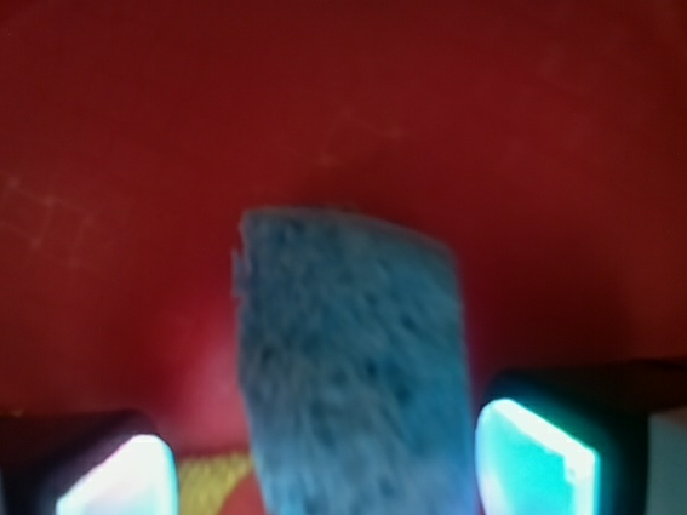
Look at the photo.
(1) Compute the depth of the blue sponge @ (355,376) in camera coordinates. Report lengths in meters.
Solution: 0.057 meters.
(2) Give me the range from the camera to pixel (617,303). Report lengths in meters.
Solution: 0.070 meters.
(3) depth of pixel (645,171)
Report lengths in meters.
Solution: 0.068 meters.
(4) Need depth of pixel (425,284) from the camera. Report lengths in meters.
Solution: 0.061 meters.
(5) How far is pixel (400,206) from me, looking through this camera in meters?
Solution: 0.069 meters.
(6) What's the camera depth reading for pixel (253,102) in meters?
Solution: 0.068 meters.
